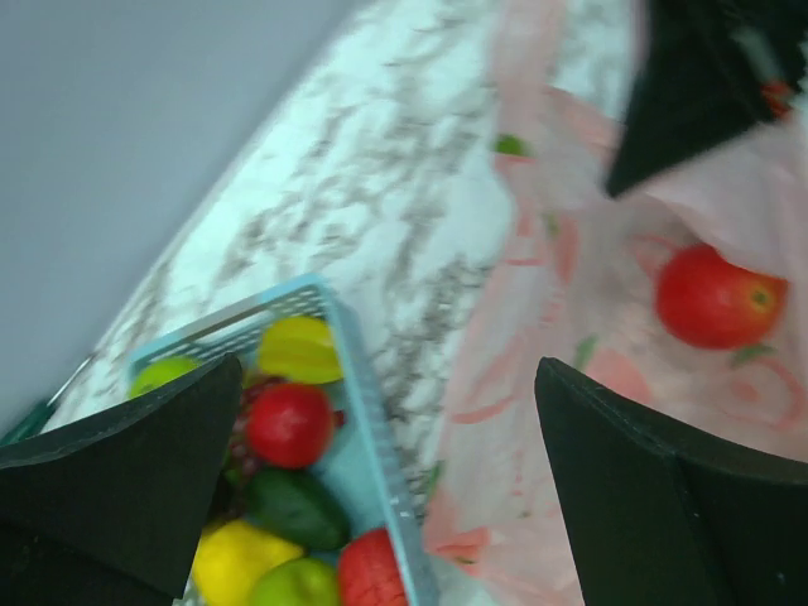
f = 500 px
Q1. Which is horizontally closer to the right edge of the image, the red apple seen at <716, 303> or the green fruit seen at <291, 504>?
A: the green fruit B: the red apple
A1. B

Q2. If you cropped inward from the right edge of this photo, which would be cut off first, the green-handled screwdriver seen at <34, 422> or the red apple seen at <716, 303>?
A: the red apple B: the green-handled screwdriver
A2. A

Q3. Relative to the green-handled screwdriver seen at <34, 422>, does the red apple seen at <716, 303> belong to the foreground or the background of the shot?
A: the background B: the foreground
A3. B

